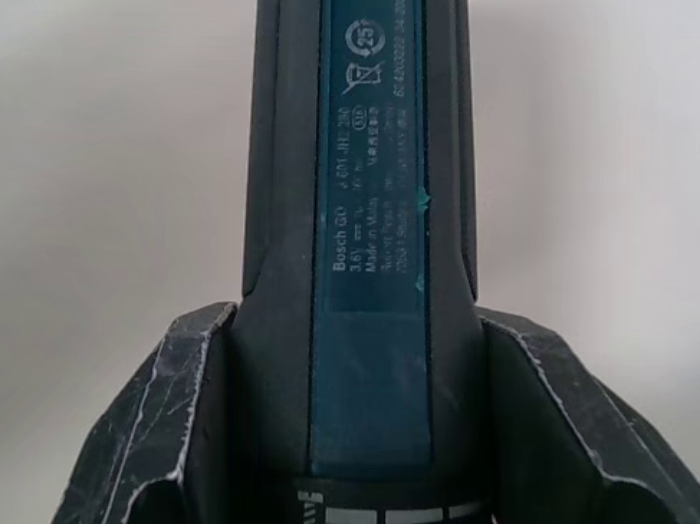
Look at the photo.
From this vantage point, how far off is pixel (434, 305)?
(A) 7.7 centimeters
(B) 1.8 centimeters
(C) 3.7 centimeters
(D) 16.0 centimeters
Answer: (A)
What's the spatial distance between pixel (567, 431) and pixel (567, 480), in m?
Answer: 0.005 meters
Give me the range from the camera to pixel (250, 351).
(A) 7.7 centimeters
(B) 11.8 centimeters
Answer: (A)
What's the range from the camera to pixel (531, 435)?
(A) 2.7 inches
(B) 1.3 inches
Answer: (A)
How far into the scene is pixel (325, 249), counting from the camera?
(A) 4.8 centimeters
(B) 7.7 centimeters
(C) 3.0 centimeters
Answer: (B)
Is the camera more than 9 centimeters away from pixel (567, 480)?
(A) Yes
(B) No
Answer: (B)
